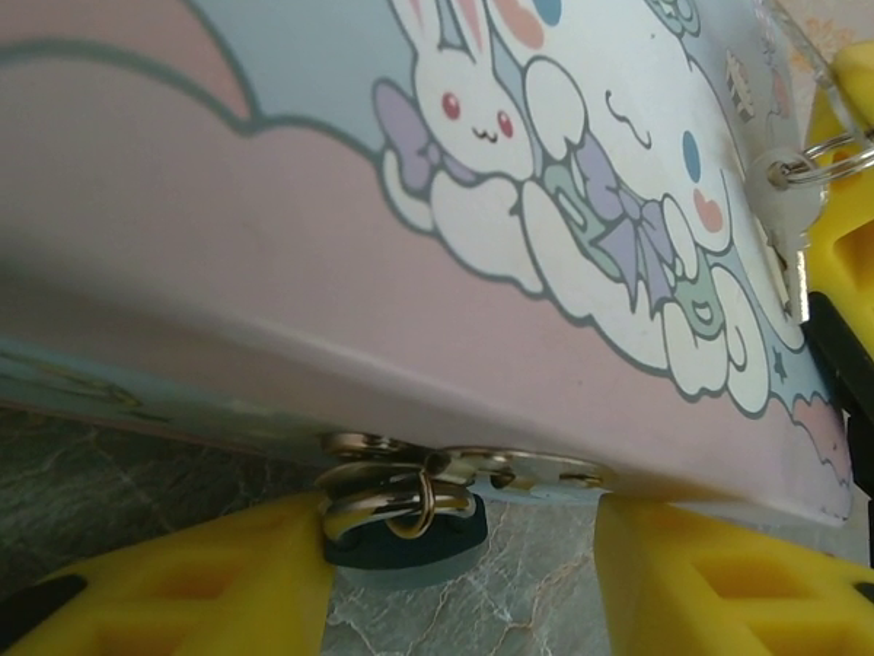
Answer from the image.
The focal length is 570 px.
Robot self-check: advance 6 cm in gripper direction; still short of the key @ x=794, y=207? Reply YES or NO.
NO.
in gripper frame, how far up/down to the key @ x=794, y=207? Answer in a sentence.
The up/down offset of the key @ x=794, y=207 from the tool axis, in the end effector's frame, is 4.6 cm up.
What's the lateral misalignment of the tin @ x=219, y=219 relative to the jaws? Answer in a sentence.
To be in line with the tin @ x=219, y=219, the fingertips should slide 1.6 cm left.
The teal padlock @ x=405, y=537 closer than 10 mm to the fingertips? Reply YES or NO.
NO.
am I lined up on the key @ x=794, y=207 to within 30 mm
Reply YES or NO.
NO.
